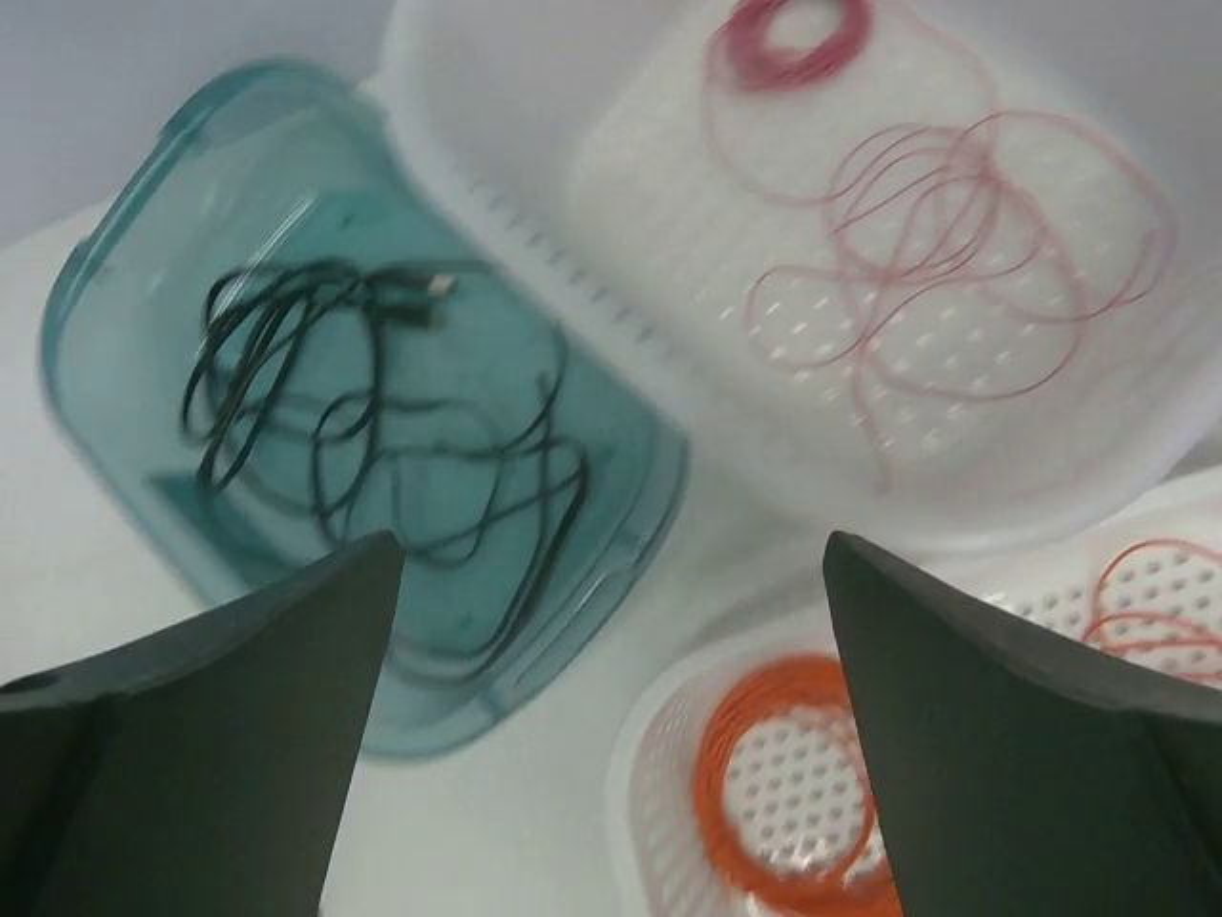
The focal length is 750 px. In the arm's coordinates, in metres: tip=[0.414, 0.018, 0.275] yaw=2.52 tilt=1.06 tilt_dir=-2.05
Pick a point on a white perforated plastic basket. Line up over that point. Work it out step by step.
White perforated plastic basket: pixel (669, 879)
Spot straight below the gripper: (737, 573)
Error right in the image ≈ -0.028 m
Error up in the image ≈ -0.137 m
Image right, in the arm's axes = (cos(yaw), sin(yaw)) = (cos(2.52), sin(2.52)) = (-0.813, 0.582)
Image up, in the arm's axes = (-sin(yaw), cos(yaw)) = (-0.582, -0.813)
Move = error right · image right + error up · image up = -0.028 · (-0.813, 0.582) + (-0.137) · (-0.582, -0.813) = (0.102, 0.095) m
New position = tip + move = (0.414, 0.018) + (0.102, 0.095) = (0.516, 0.113) m
Distance to move = √(0.102² + 0.095²) = 0.139 m
Lined up before the move (within 0.02 m)? 0.139 ≥ 0.02, so no
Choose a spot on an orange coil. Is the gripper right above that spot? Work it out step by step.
Orange coil: pixel (795, 686)
Spot straight below the gripper: (737, 573)
Error right in the image ≈ 0.028 m
Error up in the image ≈ -0.058 m
Image right, in the arm's axes = (cos(yaw), sin(yaw)) = (cos(2.52), sin(2.52)) = (-0.813, 0.582)
Image up, in the arm's axes = (-sin(yaw), cos(yaw)) = (-0.582, -0.813)
Move = error right · image right + error up · image up = 0.028 · (-0.813, 0.582) + (-0.058) · (-0.582, -0.813) = (0.011, 0.063) m
New position = tip + move = (0.414, 0.018) + (0.011, 0.063) = (0.425, 0.081) m
Distance to move = √(0.011² + 0.063²) = 0.064 m
Lined up (within 0.02 m)? 0.064 ≥ 0.02, so no
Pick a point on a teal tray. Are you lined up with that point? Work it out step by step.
Teal tray: pixel (273, 167)
Spot straight below the gripper: (737, 573)
Error right in the image ≈ -0.267 m
Error up in the image ≈ 0.246 m
Image right, in the arm's axes = (cos(yaw), sin(yaw)) = (cos(2.52), sin(2.52)) = (-0.813, 0.582)
Image up, in the arm's axes = (-sin(yaw), cos(yaw)) = (-0.582, -0.813)
Move = error right · image right + error up · image up = -0.267 · (-0.813, 0.582) + 0.246 · (-0.582, -0.813) = (0.074, -0.355) m
New position = tip + move = (0.414, 0.018) + (0.074, -0.355) = (0.488, -0.337) m
Distance to move = √(0.074² + (-0.355)²) = 0.363 m
Lined up (within 0.02 m)? 0.363 ≥ 0.02, so no
